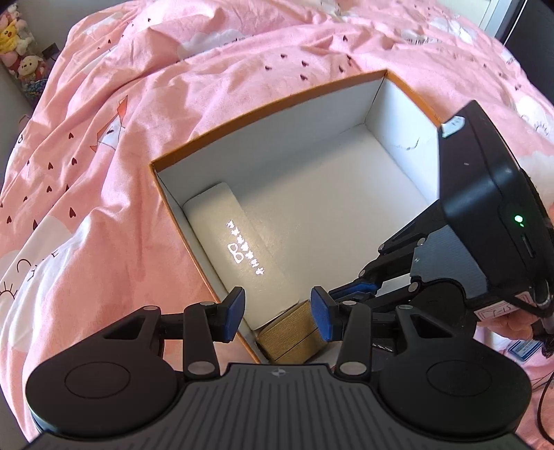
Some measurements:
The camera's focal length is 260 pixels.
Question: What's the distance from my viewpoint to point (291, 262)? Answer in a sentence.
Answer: The estimated depth of point (291, 262) from the camera is 25.0 centimeters.

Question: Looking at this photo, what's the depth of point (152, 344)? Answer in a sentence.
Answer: The camera sees point (152, 344) at a depth of 6.9 centimeters.

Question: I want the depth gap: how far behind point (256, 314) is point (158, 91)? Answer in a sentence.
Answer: Compared with point (256, 314), point (158, 91) is farther from the lens by 8.2 centimeters.

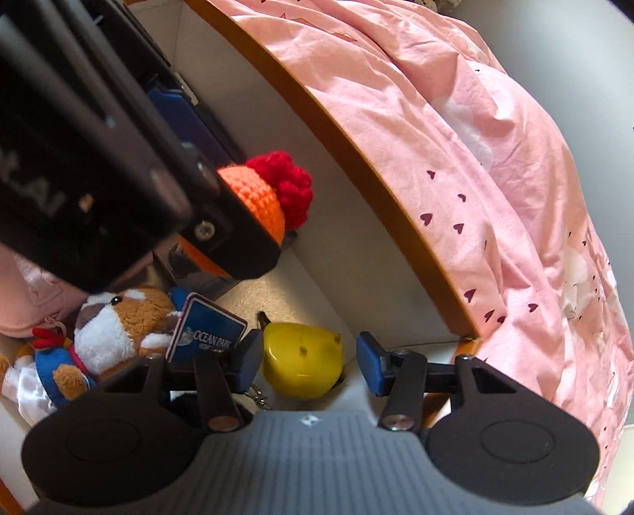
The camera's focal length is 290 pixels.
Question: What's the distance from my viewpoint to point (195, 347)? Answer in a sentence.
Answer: The estimated depth of point (195, 347) from the camera is 13.1 centimeters.

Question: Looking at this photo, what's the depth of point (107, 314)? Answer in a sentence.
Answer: The camera sees point (107, 314) at a depth of 11.5 centimeters.

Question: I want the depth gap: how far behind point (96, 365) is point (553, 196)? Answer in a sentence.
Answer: Compared with point (96, 365), point (553, 196) is farther from the lens by 22.3 centimeters.

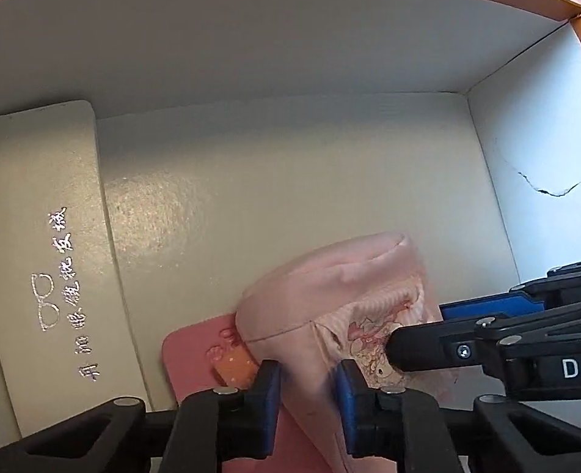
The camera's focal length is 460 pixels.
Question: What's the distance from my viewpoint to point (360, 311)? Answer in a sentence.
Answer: The estimated depth of point (360, 311) from the camera is 17.8 centimeters.

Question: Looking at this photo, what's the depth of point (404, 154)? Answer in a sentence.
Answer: The camera sees point (404, 154) at a depth of 26.0 centimeters.

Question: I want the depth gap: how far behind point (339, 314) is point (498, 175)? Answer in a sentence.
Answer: Compared with point (339, 314), point (498, 175) is farther from the lens by 9.5 centimeters.

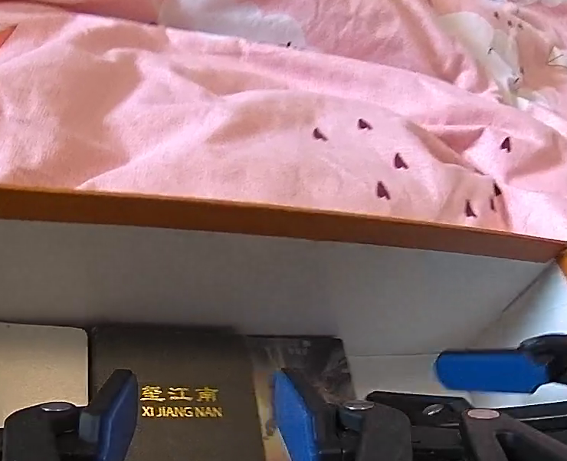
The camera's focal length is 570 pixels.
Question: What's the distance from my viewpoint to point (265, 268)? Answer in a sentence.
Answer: The estimated depth of point (265, 268) from the camera is 24.2 centimeters.

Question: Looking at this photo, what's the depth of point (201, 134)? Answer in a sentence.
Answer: The camera sees point (201, 134) at a depth of 34.7 centimeters.

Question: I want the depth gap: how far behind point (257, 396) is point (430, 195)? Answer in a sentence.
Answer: Compared with point (257, 396), point (430, 195) is farther from the lens by 13.2 centimeters.

